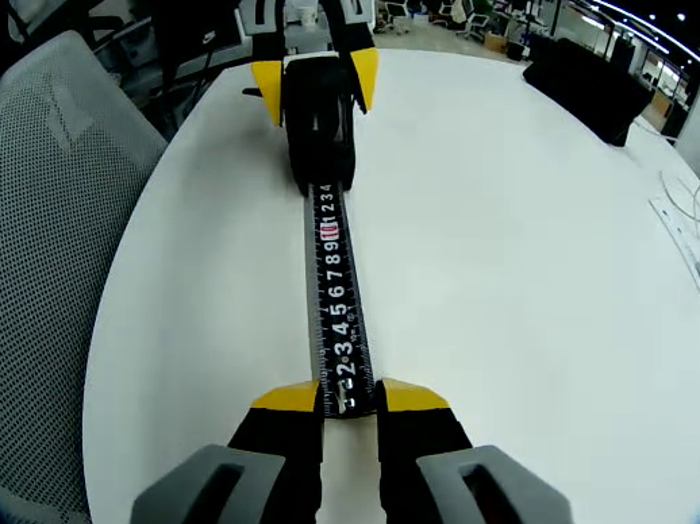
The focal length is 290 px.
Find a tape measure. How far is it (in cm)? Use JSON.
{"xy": [338, 315], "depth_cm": 13.7}
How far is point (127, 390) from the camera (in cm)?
11.6
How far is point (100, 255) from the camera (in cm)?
18.6
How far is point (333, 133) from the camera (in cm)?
16.5
